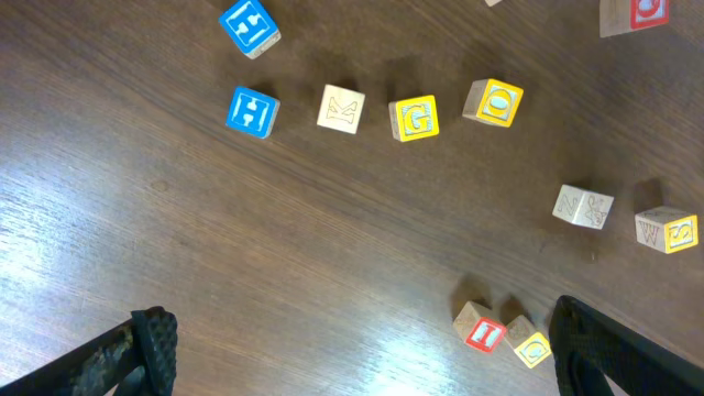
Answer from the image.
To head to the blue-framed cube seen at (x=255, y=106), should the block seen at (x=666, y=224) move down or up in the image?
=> up
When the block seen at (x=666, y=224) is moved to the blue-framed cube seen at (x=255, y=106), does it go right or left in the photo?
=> left
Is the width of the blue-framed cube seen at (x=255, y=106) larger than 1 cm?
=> yes
